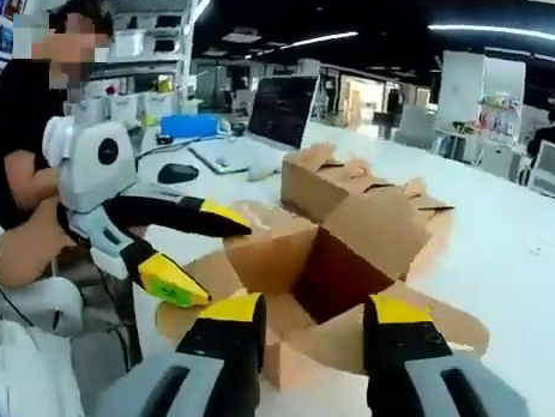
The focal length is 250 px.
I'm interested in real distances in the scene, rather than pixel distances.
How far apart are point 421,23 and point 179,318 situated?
15.576 feet

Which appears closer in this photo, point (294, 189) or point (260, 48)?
point (294, 189)

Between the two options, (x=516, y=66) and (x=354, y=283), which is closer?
(x=354, y=283)

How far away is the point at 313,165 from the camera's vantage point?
0.402m

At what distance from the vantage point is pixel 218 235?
225mm

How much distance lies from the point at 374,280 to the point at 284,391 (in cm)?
11.8

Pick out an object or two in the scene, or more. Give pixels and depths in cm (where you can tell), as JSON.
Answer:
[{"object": "laptop", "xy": [278, 115], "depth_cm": 78.0}, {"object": "black shirt", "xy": [24, 146]}, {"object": "mouse", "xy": [176, 173], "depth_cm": 53.9}, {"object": "open box", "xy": [329, 267], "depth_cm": 23.1}]

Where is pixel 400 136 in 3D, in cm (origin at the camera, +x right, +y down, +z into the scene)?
(147.1, -85.5, 267.6)

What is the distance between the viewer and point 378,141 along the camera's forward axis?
3.787 ft

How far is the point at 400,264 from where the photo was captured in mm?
178

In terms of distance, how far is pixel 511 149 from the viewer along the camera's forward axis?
6.252 ft

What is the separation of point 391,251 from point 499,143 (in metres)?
3.317

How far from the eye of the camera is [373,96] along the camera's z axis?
476.4cm

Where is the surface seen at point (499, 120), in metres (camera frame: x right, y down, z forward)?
(3.126, -1.177, 2.389)

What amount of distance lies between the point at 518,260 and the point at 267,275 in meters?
0.414

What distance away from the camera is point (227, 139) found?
93.4 centimetres

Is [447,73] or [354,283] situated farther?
[447,73]

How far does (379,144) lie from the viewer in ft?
3.623
